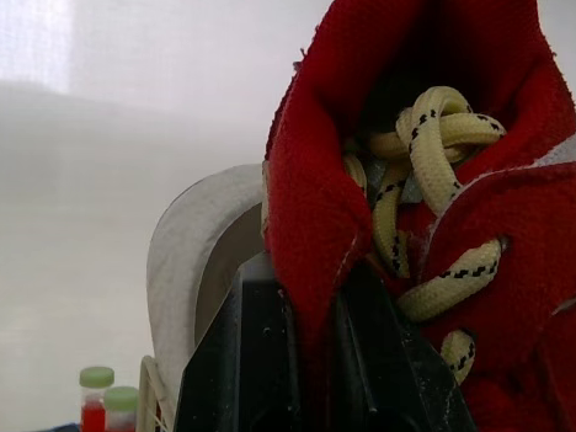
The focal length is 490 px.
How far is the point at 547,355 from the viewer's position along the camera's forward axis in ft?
0.269

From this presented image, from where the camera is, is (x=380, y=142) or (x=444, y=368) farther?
(x=380, y=142)

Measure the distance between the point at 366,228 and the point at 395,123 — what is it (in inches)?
1.27

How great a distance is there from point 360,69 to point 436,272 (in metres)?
0.036

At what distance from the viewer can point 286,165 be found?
0.248 ft

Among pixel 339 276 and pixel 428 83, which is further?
pixel 428 83

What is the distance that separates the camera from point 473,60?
9.0 centimetres

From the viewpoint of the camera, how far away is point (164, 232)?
21.7cm

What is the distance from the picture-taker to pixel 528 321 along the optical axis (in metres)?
0.078

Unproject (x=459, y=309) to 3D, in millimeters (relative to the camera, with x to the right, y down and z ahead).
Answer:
(27, 15, 79)

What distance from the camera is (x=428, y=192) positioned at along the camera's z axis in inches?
3.24

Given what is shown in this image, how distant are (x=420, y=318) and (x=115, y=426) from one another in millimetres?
443

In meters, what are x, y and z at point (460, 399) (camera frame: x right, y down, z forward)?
(0.022, 0.024, 0.063)

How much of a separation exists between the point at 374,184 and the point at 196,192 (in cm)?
12.9

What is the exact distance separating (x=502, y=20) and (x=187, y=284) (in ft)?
0.478

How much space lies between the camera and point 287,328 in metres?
0.064

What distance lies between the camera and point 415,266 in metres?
0.083

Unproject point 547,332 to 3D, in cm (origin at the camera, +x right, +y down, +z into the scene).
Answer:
(4.2, 1.9, 8.1)

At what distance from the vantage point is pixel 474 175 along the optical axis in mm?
82

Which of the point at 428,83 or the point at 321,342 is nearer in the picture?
the point at 321,342
